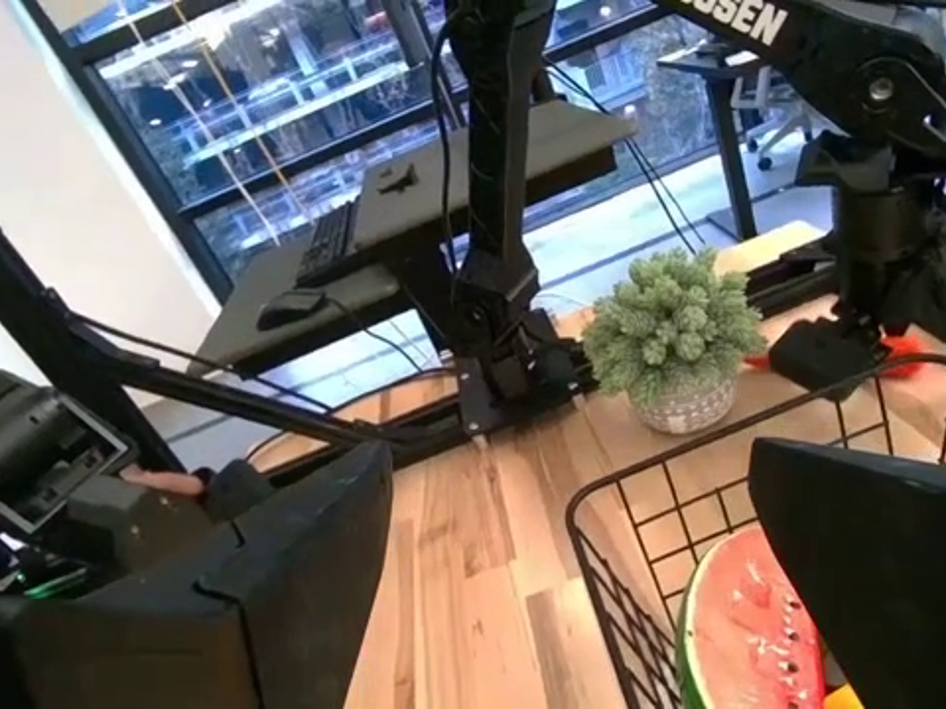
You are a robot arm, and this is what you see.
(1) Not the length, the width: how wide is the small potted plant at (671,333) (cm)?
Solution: Approx. 12.0 centimeters.
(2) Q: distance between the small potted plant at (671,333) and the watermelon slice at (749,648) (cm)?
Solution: Approx. 23.9 centimeters.
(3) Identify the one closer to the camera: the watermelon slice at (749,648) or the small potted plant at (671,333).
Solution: The watermelon slice.
